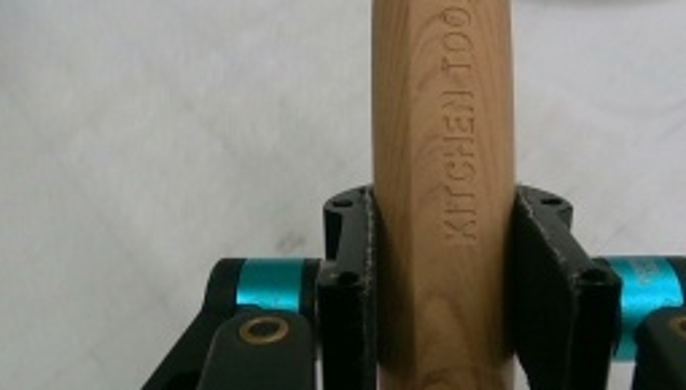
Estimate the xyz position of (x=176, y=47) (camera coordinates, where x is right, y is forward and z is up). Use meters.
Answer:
(-0.066, 0.239, 0.059)

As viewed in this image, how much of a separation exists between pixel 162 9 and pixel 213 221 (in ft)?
0.361

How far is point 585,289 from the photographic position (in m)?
0.068

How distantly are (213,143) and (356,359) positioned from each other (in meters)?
0.151

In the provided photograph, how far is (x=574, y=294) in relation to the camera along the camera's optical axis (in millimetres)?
68

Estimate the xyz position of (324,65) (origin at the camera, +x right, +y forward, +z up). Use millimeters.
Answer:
(-7, 225, 49)

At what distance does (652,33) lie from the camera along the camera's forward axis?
21.8 cm

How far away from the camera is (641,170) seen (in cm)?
18.6

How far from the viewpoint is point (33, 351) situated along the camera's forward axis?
176 mm

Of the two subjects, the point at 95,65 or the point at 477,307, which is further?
the point at 95,65

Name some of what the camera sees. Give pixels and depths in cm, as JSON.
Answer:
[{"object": "wooden handle", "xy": [445, 162], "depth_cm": 8.6}]

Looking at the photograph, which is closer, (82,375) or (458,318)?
(458,318)

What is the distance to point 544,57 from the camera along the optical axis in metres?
0.217

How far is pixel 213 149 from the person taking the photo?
20.9 centimetres

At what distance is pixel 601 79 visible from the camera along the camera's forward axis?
209 mm

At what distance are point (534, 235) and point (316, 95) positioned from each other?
0.147 m

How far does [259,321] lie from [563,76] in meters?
0.177

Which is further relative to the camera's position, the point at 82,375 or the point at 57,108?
the point at 57,108
